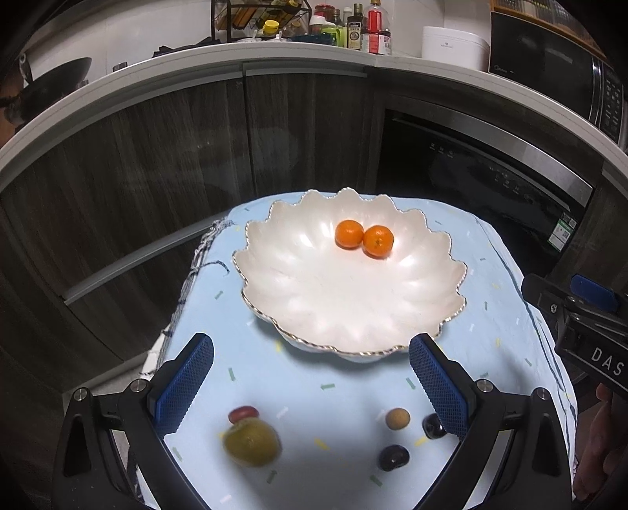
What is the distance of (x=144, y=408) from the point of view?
53 mm

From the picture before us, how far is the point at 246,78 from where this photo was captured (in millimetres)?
370

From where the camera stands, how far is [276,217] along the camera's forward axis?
348mm

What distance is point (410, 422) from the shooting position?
193 mm

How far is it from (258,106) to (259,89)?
0.041 m

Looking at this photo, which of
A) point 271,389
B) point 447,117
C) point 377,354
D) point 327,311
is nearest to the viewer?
point 377,354

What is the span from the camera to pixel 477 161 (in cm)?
42.8

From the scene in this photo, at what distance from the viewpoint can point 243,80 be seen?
369mm

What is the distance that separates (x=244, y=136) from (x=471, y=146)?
20.81 inches

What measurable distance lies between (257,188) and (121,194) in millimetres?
327

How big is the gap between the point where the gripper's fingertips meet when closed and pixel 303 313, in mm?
156

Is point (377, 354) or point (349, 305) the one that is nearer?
point (377, 354)

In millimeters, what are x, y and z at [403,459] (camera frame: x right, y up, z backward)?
(82, -170, -151)

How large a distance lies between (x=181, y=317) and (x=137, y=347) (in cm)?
52.2

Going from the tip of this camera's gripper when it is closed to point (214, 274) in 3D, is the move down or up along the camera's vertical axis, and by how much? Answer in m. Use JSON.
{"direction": "up", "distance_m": 0.024}

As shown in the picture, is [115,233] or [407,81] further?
[407,81]

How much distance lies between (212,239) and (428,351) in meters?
0.380

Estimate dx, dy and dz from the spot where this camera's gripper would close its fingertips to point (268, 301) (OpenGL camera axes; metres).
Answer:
(-0.048, -0.005, -0.139)

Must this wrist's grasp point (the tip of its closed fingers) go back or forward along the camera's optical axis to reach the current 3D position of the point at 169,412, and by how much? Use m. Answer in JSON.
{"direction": "back", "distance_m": 0.069}

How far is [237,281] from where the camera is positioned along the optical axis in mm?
329

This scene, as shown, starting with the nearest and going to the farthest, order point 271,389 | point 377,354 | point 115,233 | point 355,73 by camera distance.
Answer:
point 377,354, point 271,389, point 115,233, point 355,73

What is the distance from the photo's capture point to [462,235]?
40.8cm

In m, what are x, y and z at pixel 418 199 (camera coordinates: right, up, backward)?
(0.247, 0.153, -0.498)

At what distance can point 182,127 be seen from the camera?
364 millimetres

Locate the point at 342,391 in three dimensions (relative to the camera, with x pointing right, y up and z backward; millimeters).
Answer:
(33, -129, -224)

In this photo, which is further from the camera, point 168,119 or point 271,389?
point 168,119

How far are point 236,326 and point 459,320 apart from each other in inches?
11.50
